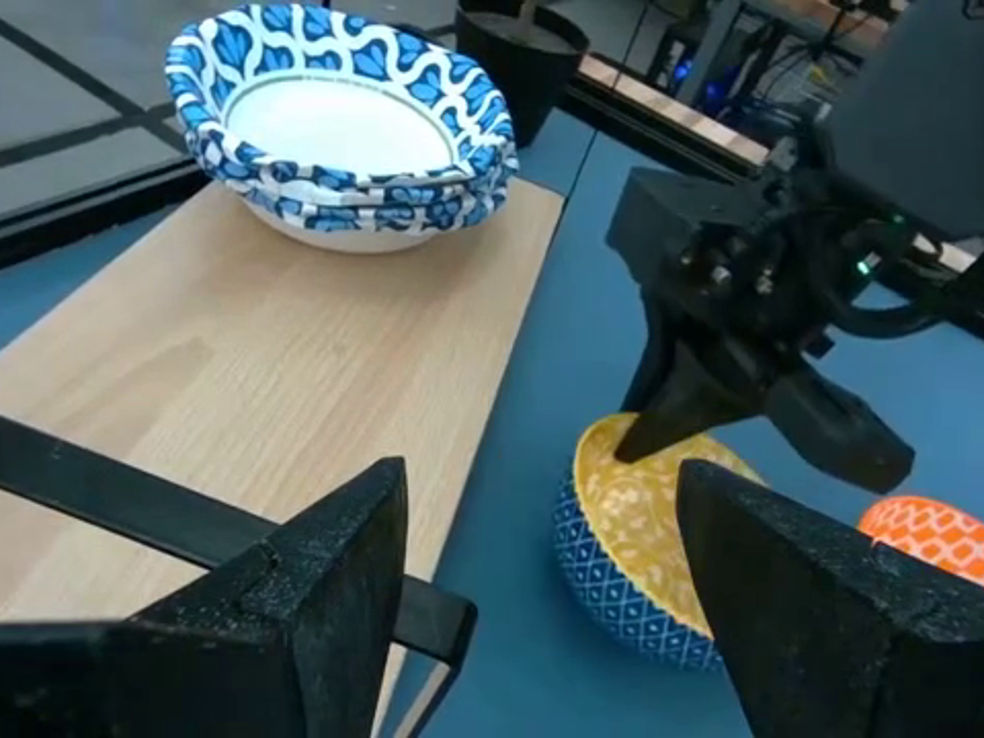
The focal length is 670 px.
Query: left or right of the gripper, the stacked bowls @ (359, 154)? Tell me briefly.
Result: Left, that's it.
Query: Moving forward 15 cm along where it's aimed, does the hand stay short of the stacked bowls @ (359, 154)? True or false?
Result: true
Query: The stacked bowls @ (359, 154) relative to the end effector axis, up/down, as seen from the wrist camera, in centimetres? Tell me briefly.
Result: Target offset 4.4 cm up.
